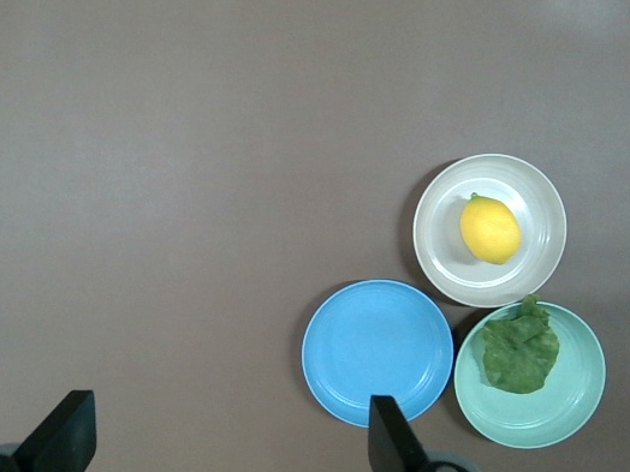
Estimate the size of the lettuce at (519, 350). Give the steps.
Physical size ~ 10.4 cm
Opposite edges: (485, 374), (551, 330)
Apparent size = sqrt((551 - 485)**2 + (374 - 330)**2) = 79 px
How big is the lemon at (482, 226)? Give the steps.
Physical size ~ 7.4 cm
Opposite edges: (462, 216), (520, 245)
Apparent size = sqrt((520 - 462)**2 + (245 - 216)**2) = 65 px
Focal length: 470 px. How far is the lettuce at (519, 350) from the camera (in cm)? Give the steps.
Distance = focal length * physical size / apparent size = 470 * 10.4 / 79 = 61.9 cm
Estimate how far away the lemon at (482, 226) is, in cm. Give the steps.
Distance = focal length * physical size / apparent size = 470 * 7.4 / 65 = 53.5 cm
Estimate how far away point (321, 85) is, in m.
0.610
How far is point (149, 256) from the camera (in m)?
0.626
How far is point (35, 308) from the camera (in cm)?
63.2
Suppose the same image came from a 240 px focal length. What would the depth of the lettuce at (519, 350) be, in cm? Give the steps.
Distance = focal length * physical size / apparent size = 240 * 10.4 / 79 = 31.6 cm
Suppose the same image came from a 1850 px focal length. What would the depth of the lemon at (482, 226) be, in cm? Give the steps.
Distance = focal length * physical size / apparent size = 1850 * 7.4 / 65 = 210.6 cm
